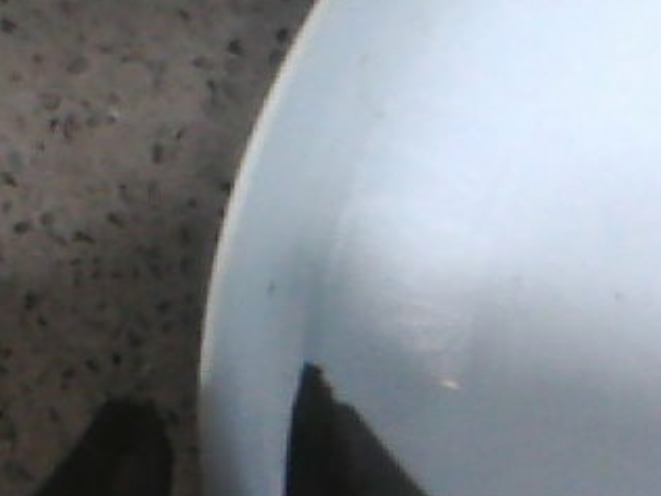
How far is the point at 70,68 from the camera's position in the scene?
128 millimetres

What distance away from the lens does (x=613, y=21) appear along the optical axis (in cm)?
13.3

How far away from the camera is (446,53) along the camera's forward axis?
0.422ft

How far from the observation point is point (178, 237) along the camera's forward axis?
131mm

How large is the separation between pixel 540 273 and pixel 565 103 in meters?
0.022

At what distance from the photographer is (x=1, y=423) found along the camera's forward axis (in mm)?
129

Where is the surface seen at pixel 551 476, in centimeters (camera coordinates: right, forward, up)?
(2.9, 13.8, -3.0)

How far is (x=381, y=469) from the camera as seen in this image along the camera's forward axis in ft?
0.343

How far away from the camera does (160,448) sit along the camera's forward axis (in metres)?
0.119

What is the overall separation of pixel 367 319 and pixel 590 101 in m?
0.039

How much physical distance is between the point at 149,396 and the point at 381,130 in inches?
1.78

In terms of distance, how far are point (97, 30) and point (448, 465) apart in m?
0.072

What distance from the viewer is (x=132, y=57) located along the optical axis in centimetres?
12.9

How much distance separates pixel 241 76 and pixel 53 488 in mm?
59

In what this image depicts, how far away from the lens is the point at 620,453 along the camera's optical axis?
0.456 ft

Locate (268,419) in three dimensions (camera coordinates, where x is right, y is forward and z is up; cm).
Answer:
(-0.8, 12.9, -2.2)

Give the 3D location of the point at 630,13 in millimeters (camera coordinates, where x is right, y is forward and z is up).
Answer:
(37, 133, 29)
